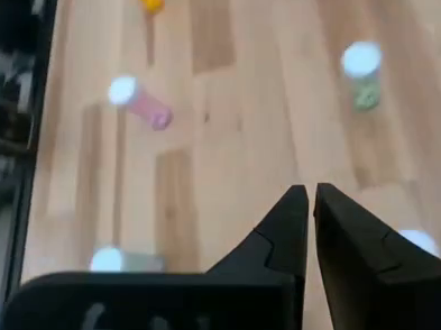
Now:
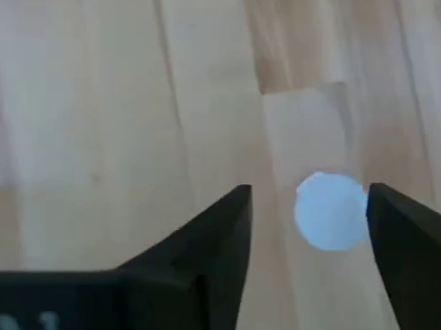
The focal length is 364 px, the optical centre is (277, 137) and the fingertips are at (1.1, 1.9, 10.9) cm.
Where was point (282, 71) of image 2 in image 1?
[372, 174]
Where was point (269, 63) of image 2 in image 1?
[363, 170]
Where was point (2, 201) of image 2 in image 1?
[189, 264]
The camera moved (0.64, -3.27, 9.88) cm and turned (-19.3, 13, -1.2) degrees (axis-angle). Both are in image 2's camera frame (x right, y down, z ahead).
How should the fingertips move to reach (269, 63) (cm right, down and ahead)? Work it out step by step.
Match in image 1: (363, 170)
Lens distortion: small
With the camera's turn undone = (363, 170) rotated by (19.3, -13, 1.2) degrees = (280, 47)
Parallax in y = 47 - 63 = -16 px
Pixels from centre = 47 - 137 = -90 px
Depth = (focal length * move down - pixels from centre * move ahead) / parallax = (364 * (-3.27) - (-90) * 9.88) / (-16) = (-1190.28 - (-889.2)) / (-16) = -301.08 / (-16) = 18.8 cm
Right of the camera = (x - centre x) * depth / focal length = (269 - 277) * 18.8 / 364 = -0.4 cm
Down from the camera = (y - centre y) * depth / focal length = (63 - 137) * 18.8 / 364 = -3.8 cm
Offset = (right, down, depth) - fingertips = (-0.4, -3.8, 18.8) - (1.1, 1.9, 10.9) = (-1.5, -5.7, 7.9) cm
Would the fingertips close on that exact spot? no
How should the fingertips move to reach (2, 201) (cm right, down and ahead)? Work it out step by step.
Match in image 1: (189, 264)
Lens distortion: small
With the camera's turn undone = (189, 264) rotated by (19.3, -13, 1.2) degrees = (101, 138)
Parallax in x = 101 - 2 = 99 px
Pixels from centre = 101 - 277 = -176 px
Depth = (focal length * move right - pixels from centre * move ahead) / parallax = (364 * 0.64 - (-176) * 9.88) / 99 = (232.96 - (-1738.88)) / 99 = 1971.84 / 99 = 19.9 cm
Right of the camera ≈ -15.3 cm
Down from the camera ≈ 3.6 cm
Offset = (right, down, depth) - fingertips = (-15.3, 3.6, 19.9) - (1.1, 1.9, 10.9) = (-16.4, 1.7, 9.0) cm
Would the fingertips close on that exact spot? no
